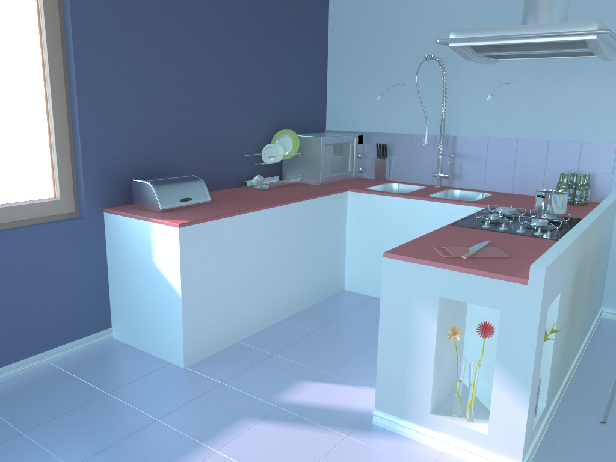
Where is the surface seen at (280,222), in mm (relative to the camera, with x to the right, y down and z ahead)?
(-167, -52, 3179)

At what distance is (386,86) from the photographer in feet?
13.5

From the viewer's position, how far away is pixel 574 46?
2263 millimetres

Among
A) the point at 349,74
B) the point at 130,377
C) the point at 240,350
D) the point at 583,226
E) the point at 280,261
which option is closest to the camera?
the point at 583,226

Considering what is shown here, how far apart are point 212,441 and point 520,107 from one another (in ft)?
9.33

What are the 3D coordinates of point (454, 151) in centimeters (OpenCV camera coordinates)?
(106, -57, 387)

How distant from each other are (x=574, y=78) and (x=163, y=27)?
2518 mm

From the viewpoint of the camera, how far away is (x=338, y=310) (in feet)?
11.6

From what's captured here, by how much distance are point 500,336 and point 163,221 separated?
63.4 inches

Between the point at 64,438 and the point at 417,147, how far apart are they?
9.83 feet

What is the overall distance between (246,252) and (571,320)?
5.45ft

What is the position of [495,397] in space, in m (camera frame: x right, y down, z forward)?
(0.68, 0.61, 1.94)

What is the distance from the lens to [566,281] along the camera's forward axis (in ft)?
7.09

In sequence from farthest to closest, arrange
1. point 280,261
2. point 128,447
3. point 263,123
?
point 263,123, point 280,261, point 128,447

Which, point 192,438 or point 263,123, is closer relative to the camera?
point 192,438

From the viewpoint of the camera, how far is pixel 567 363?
2538 mm

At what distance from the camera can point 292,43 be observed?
3.97m

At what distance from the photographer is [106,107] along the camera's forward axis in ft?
9.19

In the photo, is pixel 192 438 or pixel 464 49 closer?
pixel 192 438

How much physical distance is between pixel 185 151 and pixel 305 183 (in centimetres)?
100

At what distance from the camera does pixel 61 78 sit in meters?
2.63

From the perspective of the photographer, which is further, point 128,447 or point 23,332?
point 23,332

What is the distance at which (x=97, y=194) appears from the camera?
2.83 metres
